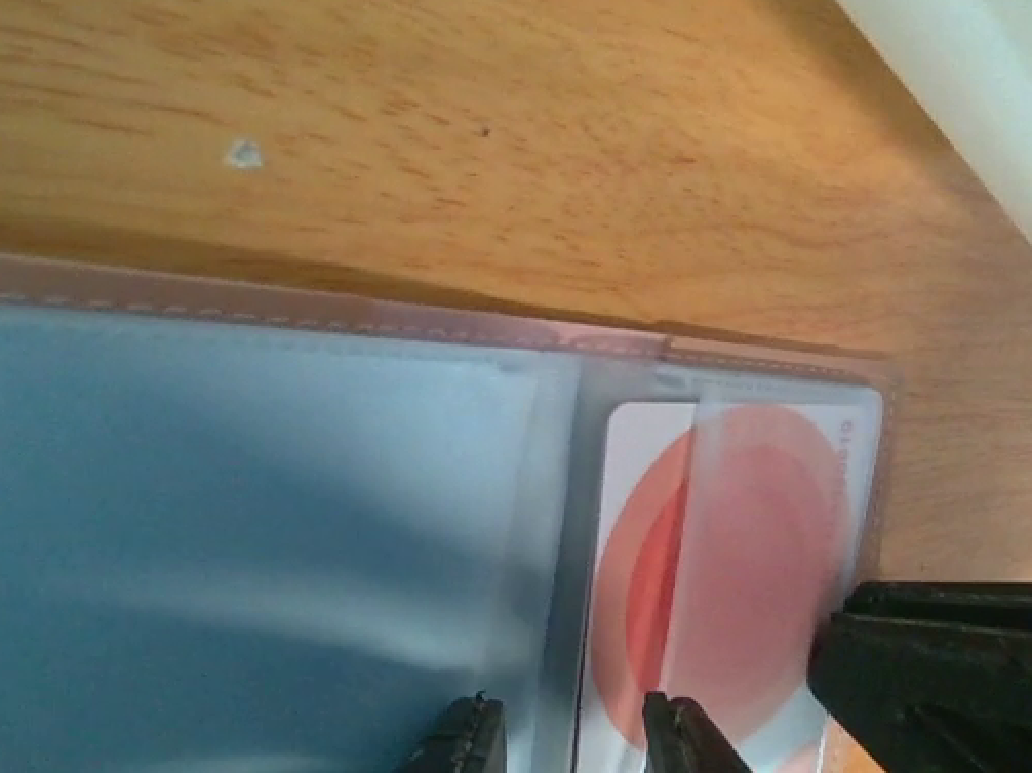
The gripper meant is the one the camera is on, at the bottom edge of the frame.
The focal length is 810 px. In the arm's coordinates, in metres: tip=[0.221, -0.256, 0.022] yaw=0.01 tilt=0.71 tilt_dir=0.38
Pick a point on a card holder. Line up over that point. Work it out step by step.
Card holder: pixel (241, 525)
Going straight down, the gripper lands at: (510, 697)
Offset right in the picture ≈ -0.033 m
Offset up in the picture ≈ 0.030 m
Picture right, in the arm's axes = (cos(yaw), sin(yaw)) = (cos(0.01), sin(0.01)) = (1.000, 0.010)
Picture up, in the arm's axes = (-sin(yaw), cos(yaw)) = (-0.010, 1.000)
Move = offset right * picture right + offset up * picture up = -0.033 * (1.000, 0.010) + 0.030 * (-0.010, 1.000) = (-0.033, 0.030) m
Target = tip + move = (0.221, -0.256) + (-0.033, 0.030) = (0.188, -0.226) m
Distance to move = sqrt((-0.033)^2 + 0.030^2) = 0.045 m
Lined up to begin with (within 0.02 m)? 0.045 >= 0.02, so no
